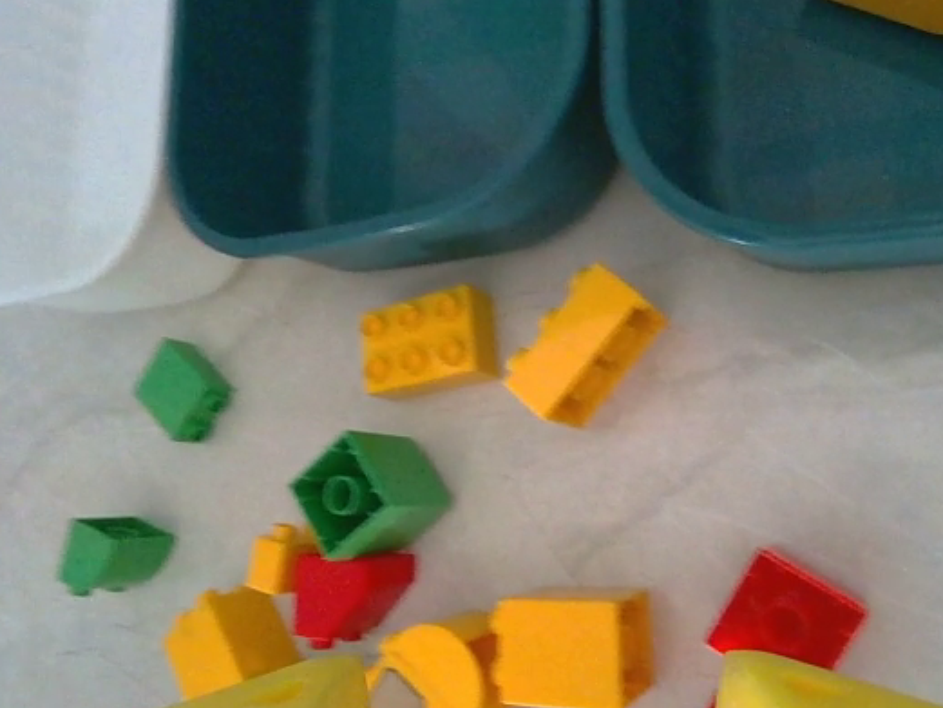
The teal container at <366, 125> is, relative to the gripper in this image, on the left.
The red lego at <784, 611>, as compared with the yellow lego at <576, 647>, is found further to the right in the image.
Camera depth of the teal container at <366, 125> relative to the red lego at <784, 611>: farther.
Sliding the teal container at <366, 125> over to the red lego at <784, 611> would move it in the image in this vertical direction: down.
